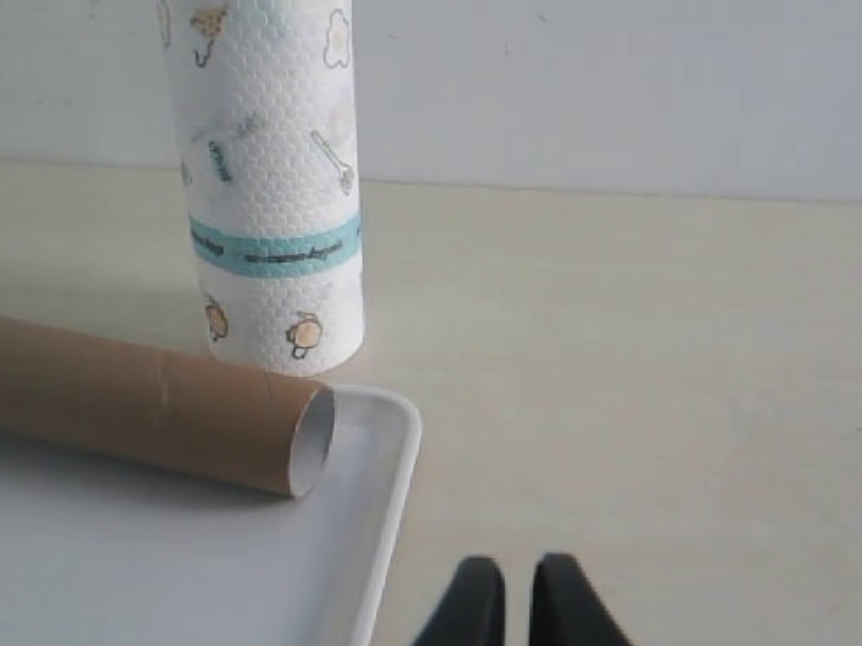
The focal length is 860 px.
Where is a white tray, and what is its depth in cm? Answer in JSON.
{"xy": [145, 616], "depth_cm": 32.1}
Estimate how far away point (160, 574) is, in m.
0.338
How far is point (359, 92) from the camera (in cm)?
62.9
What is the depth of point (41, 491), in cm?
37.2
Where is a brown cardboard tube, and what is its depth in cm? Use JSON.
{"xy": [134, 398], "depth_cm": 35.7}
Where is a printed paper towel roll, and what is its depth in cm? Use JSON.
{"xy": [268, 176], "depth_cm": 38.9}
